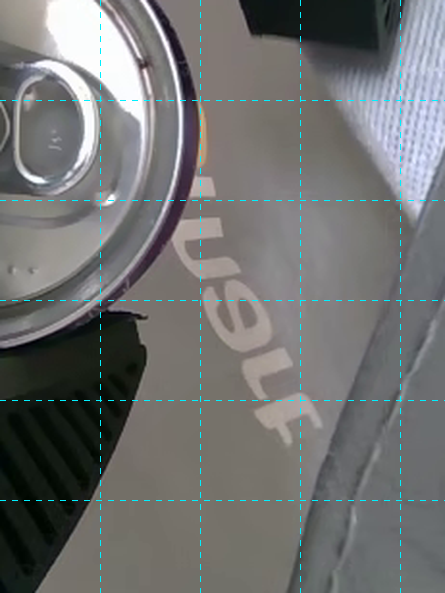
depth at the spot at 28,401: 0.09 metres
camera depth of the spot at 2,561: 0.08 metres
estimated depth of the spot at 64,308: 0.09 metres
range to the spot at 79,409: 0.10 metres
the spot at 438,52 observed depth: 0.11 metres
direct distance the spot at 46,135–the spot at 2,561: 0.05 metres
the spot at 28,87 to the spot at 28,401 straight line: 0.04 metres
